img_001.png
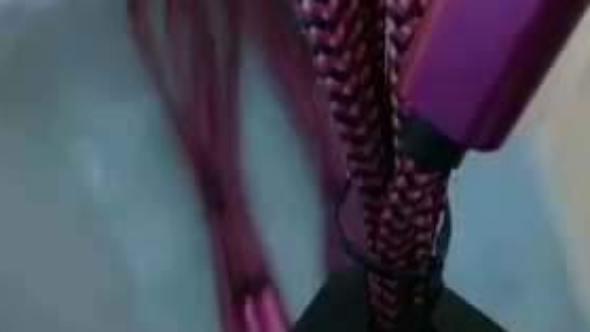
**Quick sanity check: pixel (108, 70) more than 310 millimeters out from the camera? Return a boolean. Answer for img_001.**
false

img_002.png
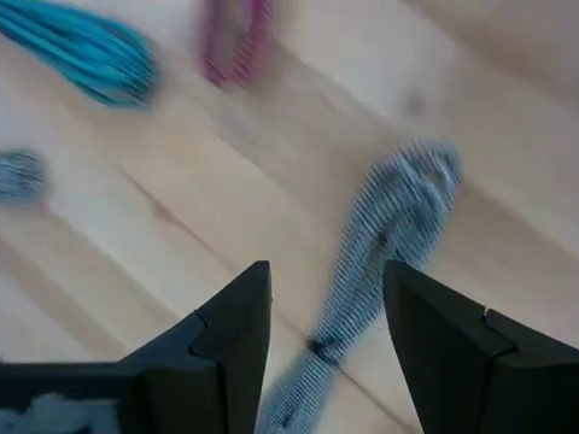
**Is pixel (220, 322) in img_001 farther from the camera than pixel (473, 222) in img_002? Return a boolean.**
true

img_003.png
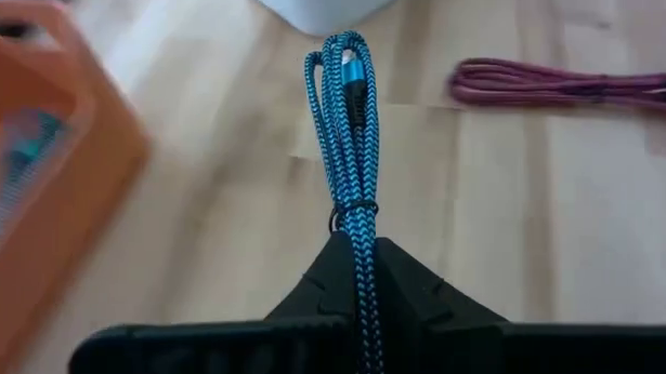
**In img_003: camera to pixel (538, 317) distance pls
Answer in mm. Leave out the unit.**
137

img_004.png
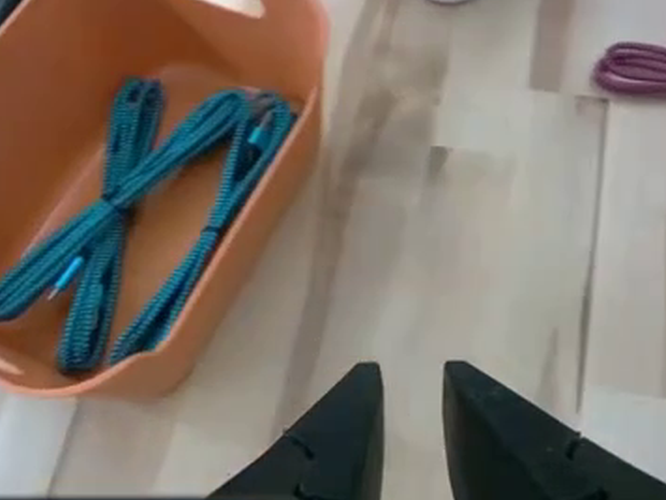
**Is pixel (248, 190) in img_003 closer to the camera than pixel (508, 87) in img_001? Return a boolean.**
false

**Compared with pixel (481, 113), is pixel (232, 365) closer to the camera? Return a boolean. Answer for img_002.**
true

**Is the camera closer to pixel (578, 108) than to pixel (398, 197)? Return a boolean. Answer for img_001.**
false

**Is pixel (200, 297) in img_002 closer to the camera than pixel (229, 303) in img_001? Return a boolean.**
true

